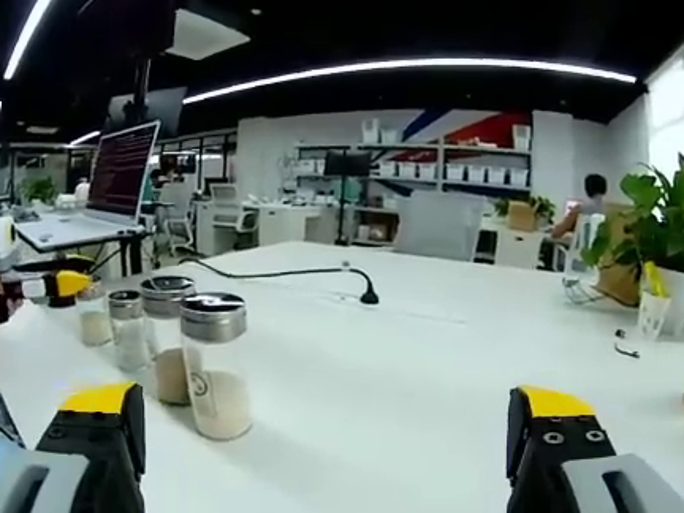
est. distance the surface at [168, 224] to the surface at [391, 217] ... 348.8 cm.
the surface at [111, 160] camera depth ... 72.0 cm.
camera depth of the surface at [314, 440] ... 26.0 cm.
